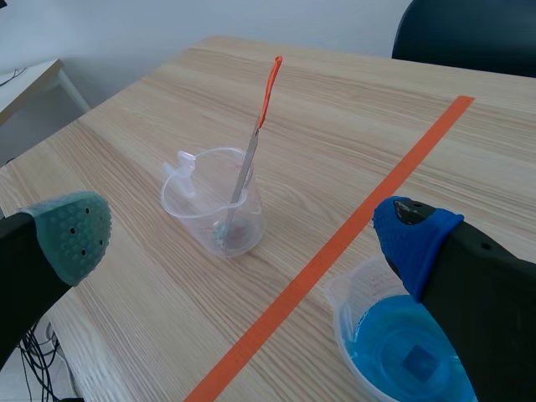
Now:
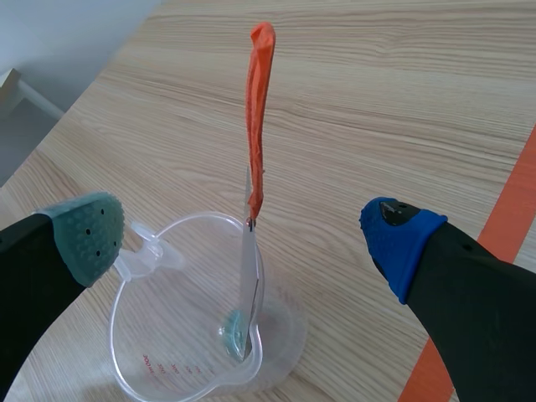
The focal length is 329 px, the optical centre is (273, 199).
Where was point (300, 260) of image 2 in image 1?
[268, 201]
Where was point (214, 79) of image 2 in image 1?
[233, 98]
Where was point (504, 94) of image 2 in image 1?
[401, 134]
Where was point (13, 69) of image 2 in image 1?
[59, 60]
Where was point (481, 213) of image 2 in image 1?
[373, 187]
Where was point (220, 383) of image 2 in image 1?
[223, 207]
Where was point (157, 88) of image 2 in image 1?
[189, 95]
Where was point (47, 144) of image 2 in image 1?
[88, 118]
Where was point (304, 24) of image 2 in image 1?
[301, 76]
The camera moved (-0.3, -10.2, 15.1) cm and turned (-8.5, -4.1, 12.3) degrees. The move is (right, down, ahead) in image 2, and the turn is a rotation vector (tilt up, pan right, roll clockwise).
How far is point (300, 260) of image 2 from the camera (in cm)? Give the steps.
In image 1: (268, 201)
Lens distortion: small
Without the rotation = (268, 201) rotated by (8.5, 4.1, -12.3) degrees = (287, 151)
Shift in y = 151 - 260 = -109 px
Pixels from centre = 151 - 199 = -48 px
Depth = (focal length * move down - pixels from centre * move ahead) / shift = (329 * (-10.2) - (-48) * 15.1) / (-109) = (-3355.8 - (-724.8)) / (-109) = -2631 / (-109) = 24.1 cm
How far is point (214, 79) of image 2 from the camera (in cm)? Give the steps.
In image 1: (233, 98)
Lens distortion: small
Without the rotation = (233, 98) rotated by (8.5, 4.1, -12.3) degrees = (228, 52)
Shift in y = 52 - 79 = -27 px
Pixels from centre = 52 - 199 = -147 px
Depth = (focal length * move down - pixels from centre * move ahead) / shift = (329 * (-10.2) - (-147) * 15.1) / (-27) = (-3355.8 - (-2219.7)) / (-27) = -1136.1 / (-27) = 42.1 cm
